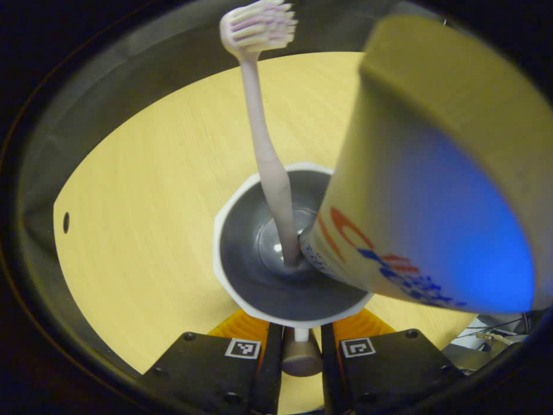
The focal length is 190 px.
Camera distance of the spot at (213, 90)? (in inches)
12.4 in
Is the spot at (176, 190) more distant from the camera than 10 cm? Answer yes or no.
yes
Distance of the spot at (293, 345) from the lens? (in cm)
7.7 cm
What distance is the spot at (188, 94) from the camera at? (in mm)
323 mm
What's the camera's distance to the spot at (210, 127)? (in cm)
28.0 cm
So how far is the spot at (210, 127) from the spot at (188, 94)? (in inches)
6.7 in
